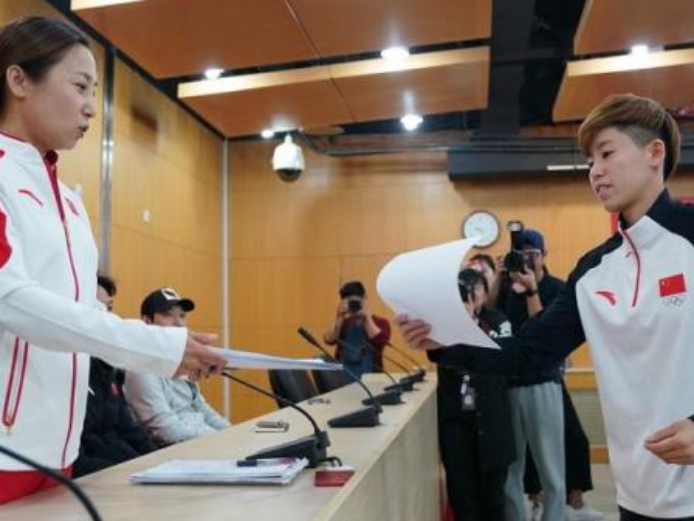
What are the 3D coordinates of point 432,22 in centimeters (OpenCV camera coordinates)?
(48, -133, 425)

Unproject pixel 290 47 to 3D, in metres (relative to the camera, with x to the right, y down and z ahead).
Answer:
(-0.34, -1.28, 4.55)

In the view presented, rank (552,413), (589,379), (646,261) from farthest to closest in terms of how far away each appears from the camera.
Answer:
(589,379)
(552,413)
(646,261)

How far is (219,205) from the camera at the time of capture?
7.51m

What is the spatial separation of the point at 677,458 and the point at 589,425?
5921mm

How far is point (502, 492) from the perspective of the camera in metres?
3.29

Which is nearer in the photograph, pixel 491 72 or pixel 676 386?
pixel 676 386

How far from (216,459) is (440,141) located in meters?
6.18

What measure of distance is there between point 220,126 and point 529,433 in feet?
12.0

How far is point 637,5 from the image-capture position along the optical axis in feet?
13.1

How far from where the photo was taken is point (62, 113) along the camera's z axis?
4.16ft

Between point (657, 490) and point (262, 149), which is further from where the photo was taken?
point (262, 149)

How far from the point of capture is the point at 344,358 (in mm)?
5630

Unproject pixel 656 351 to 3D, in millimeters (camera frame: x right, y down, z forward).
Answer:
(529, 155, 1290)

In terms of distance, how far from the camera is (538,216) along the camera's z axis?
23.5ft

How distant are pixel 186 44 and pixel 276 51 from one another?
21.1 inches

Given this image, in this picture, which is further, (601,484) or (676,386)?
(601,484)

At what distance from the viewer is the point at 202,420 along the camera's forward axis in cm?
355

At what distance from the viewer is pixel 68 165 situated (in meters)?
4.75

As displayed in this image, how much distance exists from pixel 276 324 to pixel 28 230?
6.29 m

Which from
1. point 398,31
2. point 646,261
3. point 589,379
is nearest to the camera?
point 646,261

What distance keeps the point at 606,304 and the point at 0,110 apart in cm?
113

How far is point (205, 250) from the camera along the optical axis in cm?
712
